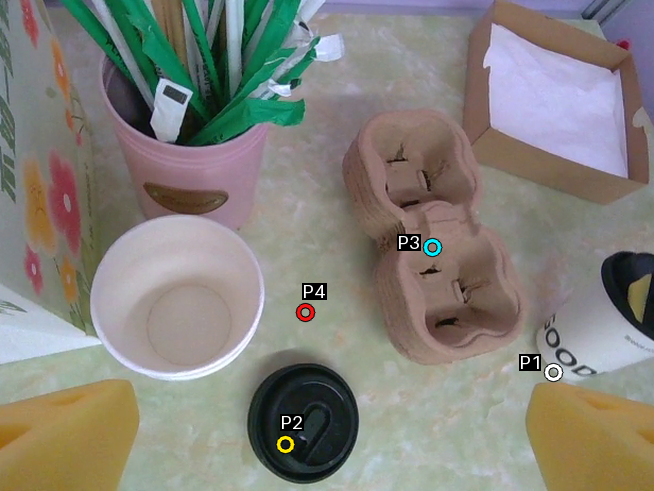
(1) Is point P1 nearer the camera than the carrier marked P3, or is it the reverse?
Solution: The carrier marked P3, by the look of it.
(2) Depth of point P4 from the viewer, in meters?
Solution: The camera is 0.381 m from point P4.
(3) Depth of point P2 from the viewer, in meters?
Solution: 0.307 m or so.
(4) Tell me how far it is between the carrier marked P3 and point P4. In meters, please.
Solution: That's roughly 0.129 m.
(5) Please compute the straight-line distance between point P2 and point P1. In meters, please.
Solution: Roughly 0.290 m in a straight line.
